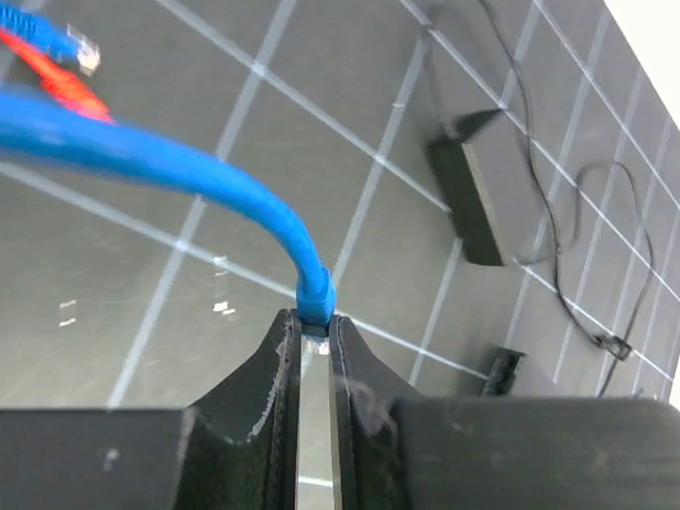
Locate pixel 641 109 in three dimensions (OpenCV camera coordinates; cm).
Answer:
(35.3, -17.1, 59.3)

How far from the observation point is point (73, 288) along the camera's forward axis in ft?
0.745

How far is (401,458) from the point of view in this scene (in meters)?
0.034

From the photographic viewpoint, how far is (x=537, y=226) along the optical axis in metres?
0.472

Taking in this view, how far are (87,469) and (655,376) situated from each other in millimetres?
816

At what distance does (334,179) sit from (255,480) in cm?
27.7

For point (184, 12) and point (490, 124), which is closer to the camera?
point (184, 12)

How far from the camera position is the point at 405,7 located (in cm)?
34.4

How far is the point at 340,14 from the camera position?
0.311m

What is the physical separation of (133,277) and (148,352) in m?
0.040

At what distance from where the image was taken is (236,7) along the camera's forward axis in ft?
0.875

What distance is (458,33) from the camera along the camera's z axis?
0.380 metres

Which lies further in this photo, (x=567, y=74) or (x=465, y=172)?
(x=567, y=74)

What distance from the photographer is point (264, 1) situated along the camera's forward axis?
27.7 cm

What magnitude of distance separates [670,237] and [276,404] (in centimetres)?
76.1

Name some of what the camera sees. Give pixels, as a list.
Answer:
- blue cable [110,143]

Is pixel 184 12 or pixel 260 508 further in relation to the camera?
pixel 184 12

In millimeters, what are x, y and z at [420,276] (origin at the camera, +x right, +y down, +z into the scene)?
(60, 16, 377)
